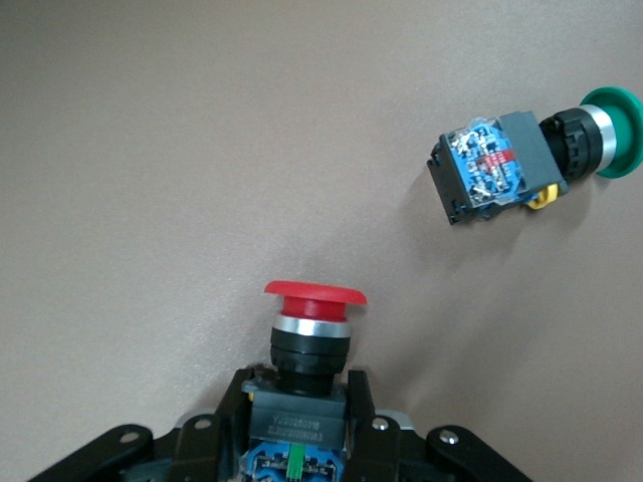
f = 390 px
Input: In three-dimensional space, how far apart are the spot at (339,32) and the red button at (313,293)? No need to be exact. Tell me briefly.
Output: That's roughly 14 centimetres.
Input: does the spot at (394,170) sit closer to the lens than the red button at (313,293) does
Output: No.
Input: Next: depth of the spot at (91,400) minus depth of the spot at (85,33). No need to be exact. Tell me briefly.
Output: That's about -3 centimetres.
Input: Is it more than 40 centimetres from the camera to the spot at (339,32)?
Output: No.
